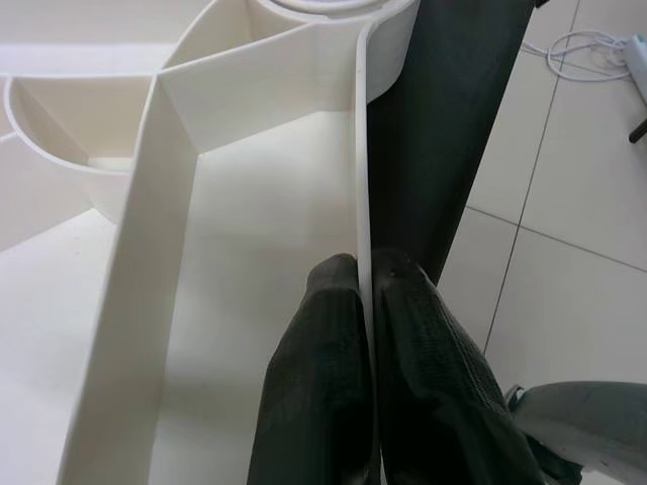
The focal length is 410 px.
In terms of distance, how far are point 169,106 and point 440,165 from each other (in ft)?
0.346

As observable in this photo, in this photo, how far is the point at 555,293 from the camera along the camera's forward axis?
0.842m

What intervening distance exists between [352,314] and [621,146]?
1.172 metres

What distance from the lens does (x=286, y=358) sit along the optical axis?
0.065 metres

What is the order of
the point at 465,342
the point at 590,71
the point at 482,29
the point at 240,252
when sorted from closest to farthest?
the point at 465,342
the point at 240,252
the point at 482,29
the point at 590,71

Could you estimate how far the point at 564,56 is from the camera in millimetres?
1105

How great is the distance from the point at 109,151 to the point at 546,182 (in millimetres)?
979

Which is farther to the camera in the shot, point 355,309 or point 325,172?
point 325,172

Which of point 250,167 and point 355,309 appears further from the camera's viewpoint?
point 250,167

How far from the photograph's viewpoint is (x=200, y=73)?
0.148 meters

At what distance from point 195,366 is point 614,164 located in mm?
1117

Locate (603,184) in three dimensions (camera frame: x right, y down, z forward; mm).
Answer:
(626, -131, 942)

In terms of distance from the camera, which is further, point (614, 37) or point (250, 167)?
point (614, 37)

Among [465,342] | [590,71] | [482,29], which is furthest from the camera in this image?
[590,71]

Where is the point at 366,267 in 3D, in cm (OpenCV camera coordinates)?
(0.8, 0.5, 8.2)

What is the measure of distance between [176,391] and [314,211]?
0.248 feet

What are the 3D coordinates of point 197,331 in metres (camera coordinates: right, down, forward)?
(-0.042, 0.029, 0.135)

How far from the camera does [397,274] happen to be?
0.076m

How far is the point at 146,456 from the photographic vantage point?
11.7 centimetres

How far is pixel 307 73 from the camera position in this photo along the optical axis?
16.1cm

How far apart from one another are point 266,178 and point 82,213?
77mm

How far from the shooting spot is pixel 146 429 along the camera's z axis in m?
0.118

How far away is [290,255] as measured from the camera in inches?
5.71
